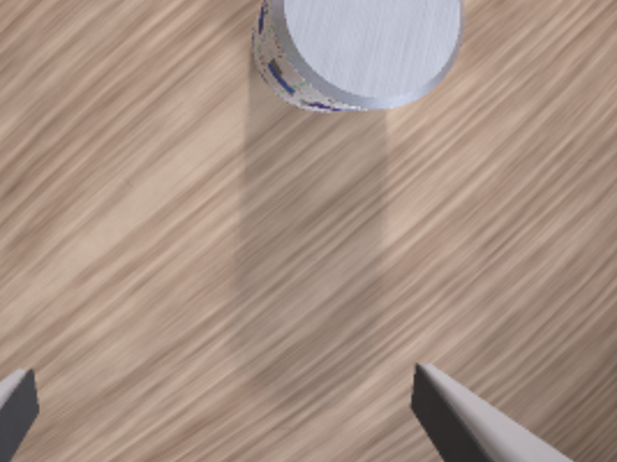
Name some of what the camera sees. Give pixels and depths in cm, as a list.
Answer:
- can [359,17]: 18.4 cm

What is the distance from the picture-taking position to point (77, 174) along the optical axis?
0.28 m

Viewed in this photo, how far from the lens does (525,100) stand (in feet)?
1.04

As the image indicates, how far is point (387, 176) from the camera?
31.1 centimetres

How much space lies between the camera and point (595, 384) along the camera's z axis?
1.218 feet
